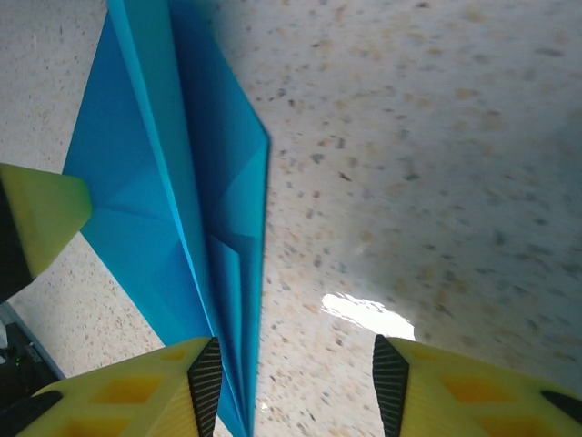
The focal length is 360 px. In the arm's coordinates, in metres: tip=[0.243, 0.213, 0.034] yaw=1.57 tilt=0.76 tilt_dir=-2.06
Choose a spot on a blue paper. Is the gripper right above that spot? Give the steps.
Blue paper: at (168, 149)
Where the gripper would land: (353, 321)
Gap right in the image ~ -0.063 m
Gap up in the image ~ 0.056 m
Image right, in the arm's axes = (cos(yaw), sin(yaw)) = (cos(1.57), sin(1.57)) = (0.001, 1.000)
Image up, in the arm's axes = (-sin(yaw), cos(yaw)) = (-1.000, 0.001)
Move = gap right * image right + gap up * image up = -0.063 * (0.001, 1.000) + 0.056 * (-1.000, 0.001) = (-0.056, -0.063) m
Goal = tip + move = (0.243, 0.213) + (-0.056, -0.063) = (0.187, 0.150) m
Distance to move = sqrt((-0.056)**2 + (-0.063)**2) = 0.084 m
Lined up (within 0.02 m)? 0.084 >= 0.02, so no
